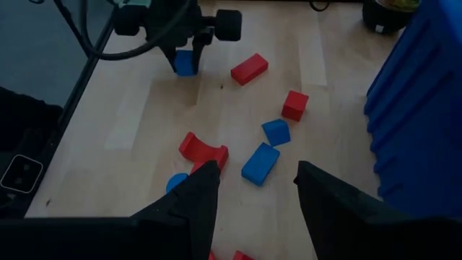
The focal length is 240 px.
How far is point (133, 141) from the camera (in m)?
0.356
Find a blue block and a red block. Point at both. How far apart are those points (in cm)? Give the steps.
Blue block: pixel (257, 167), depth ≈ 31.3 cm
Red block: pixel (254, 66), depth ≈ 40.0 cm
Offset across the image ≈ 15.9 cm
Depth offset = 40.0 - 31.3 = 8.7 cm
Straight-line distance = √(offset across the image² + depth offset²) = √(15.9² + 8.7²) = 18.1 cm
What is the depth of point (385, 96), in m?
0.308
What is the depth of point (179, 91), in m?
0.399
